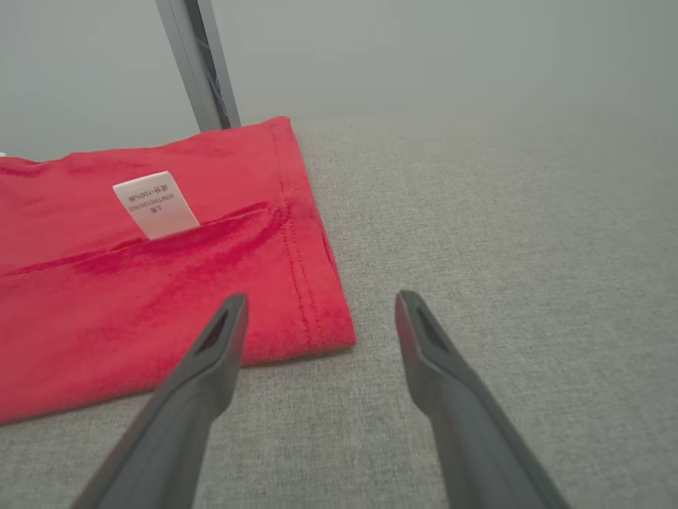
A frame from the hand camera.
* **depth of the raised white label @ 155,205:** 6.4 inches
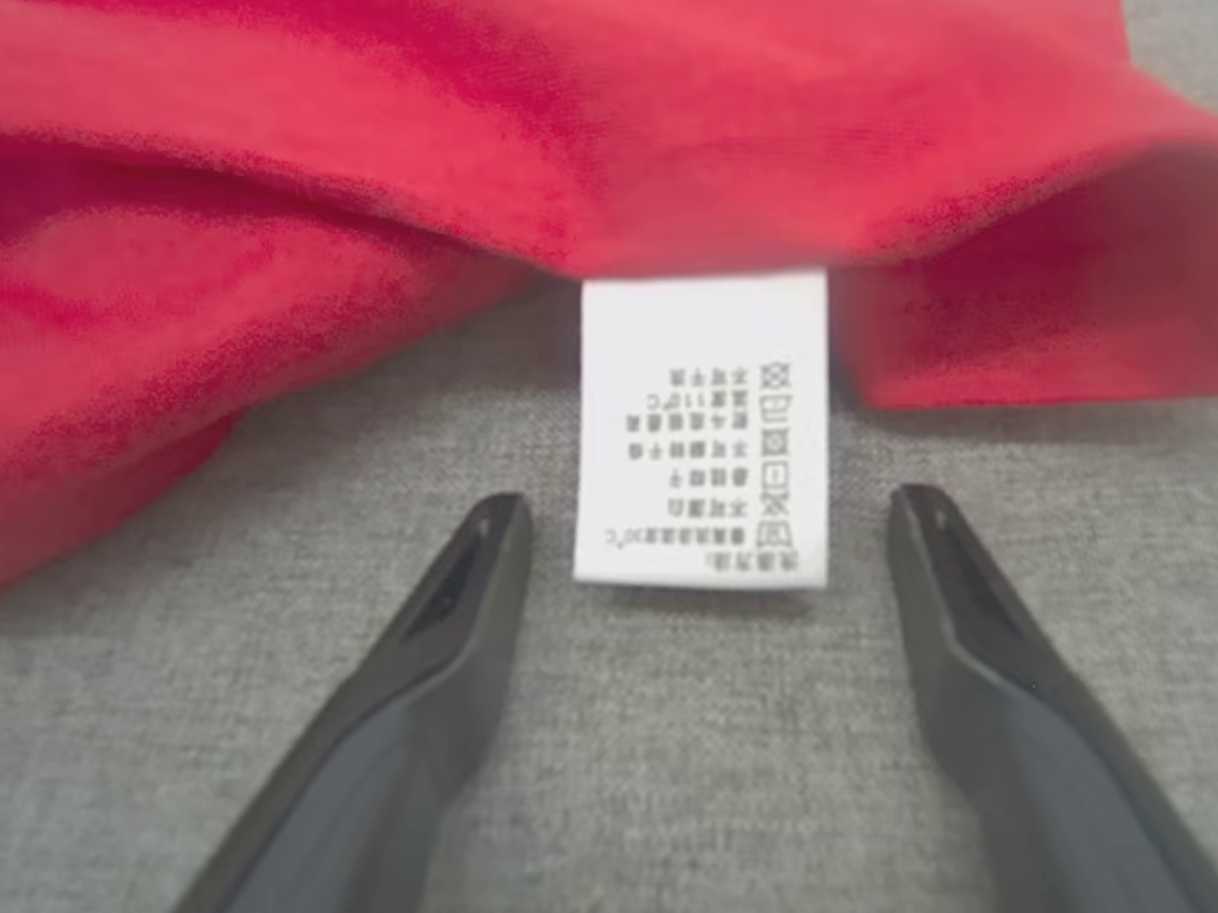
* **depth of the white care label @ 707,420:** 3.5 inches
